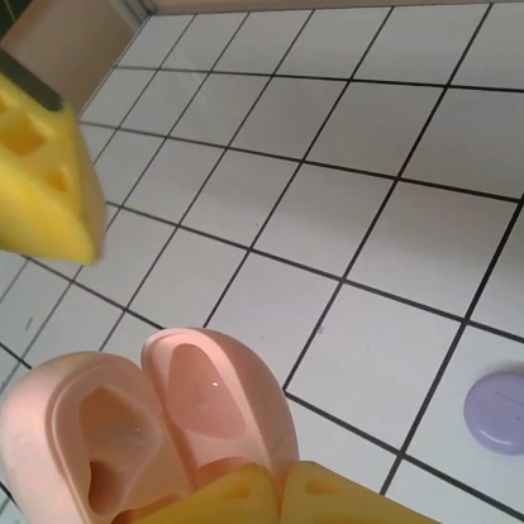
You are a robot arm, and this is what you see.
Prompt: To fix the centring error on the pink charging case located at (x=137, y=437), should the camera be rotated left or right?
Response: left

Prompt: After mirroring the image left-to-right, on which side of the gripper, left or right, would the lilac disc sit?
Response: left

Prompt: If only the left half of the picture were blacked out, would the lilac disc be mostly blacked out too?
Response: no

